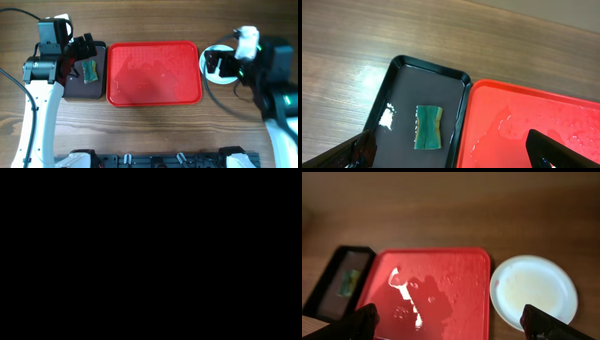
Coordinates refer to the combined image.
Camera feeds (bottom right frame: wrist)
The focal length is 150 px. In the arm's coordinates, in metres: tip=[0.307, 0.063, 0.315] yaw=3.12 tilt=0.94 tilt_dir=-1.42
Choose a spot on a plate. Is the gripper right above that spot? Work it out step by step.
Plate: pixel (533, 288)
Going straight down, the gripper lands at: (480, 329)
Error right in the picture ≈ 0.141 m
Error up in the picture ≈ 0.092 m
Picture right, in the arm's axes = (cos(yaw), sin(yaw)) = (cos(3.12), sin(3.12)) = (-1.000, 0.022)
Picture up, in the arm's axes = (-sin(yaw), cos(yaw)) = (-0.022, -1.000)
Move = error right × picture right + error up × picture up = 0.141 × (-1.000, 0.022) + 0.092 × (-0.022, -1.000) = (-0.143, -0.089) m
Goal = tip + move = (0.307, 0.063) + (-0.143, -0.089) = (0.164, -0.026) m
Distance to move = √((-0.143)² + (-0.089)²) = 0.168 m
Lined up (within 0.02 m)? 0.168 ≥ 0.02, so no
